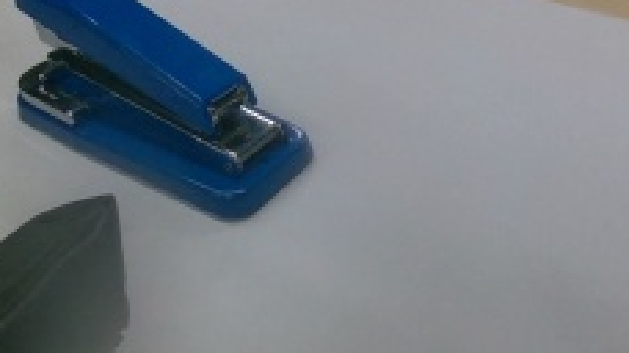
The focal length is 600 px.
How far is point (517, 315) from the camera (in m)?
0.18
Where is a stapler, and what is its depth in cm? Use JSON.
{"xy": [131, 92], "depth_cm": 23.1}
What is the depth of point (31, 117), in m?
0.25
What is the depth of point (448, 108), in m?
0.26
